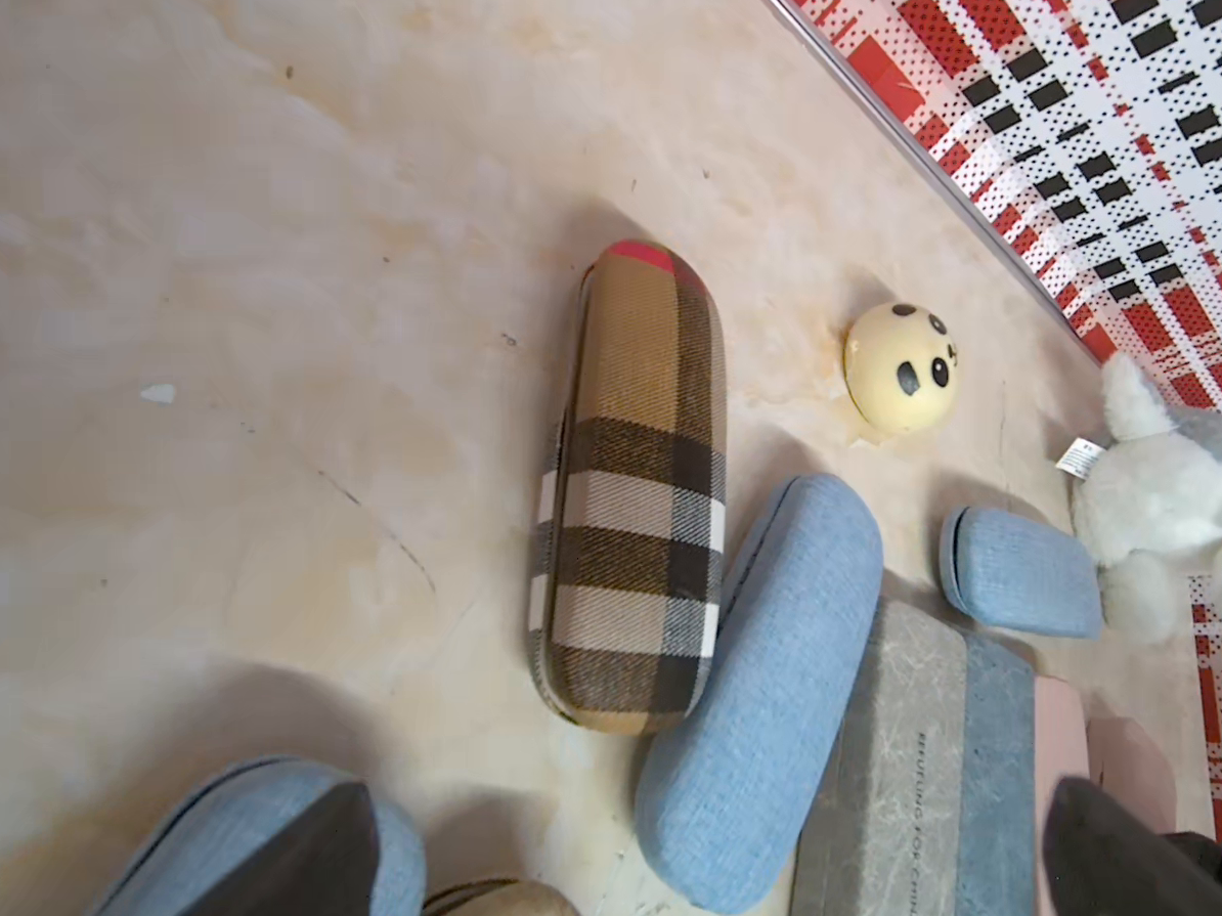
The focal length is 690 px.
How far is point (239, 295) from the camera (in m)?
0.193
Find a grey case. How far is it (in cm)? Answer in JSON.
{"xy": [918, 848], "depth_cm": 28.4}
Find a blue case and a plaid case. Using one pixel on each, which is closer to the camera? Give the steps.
Blue case: pixel (1014, 571), depth ~ 37.8 cm
Plaid case: pixel (631, 490), depth ~ 21.6 cm
Comparison: 21.6 < 37.8
Answer: plaid case
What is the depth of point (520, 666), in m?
0.223
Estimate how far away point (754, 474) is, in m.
0.311
